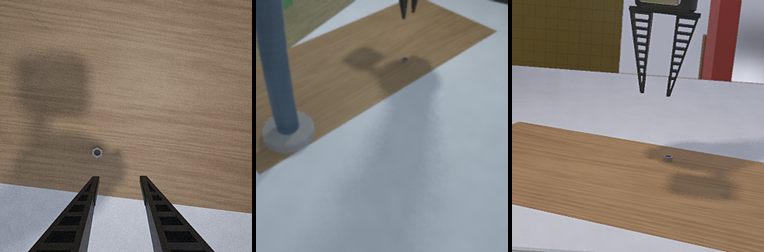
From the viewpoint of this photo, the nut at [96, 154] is 232 millimeters away.
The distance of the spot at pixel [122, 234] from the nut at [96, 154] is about 136 millimeters.
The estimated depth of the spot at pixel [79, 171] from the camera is 240 millimeters.
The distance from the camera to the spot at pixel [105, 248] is 275 millimeters.
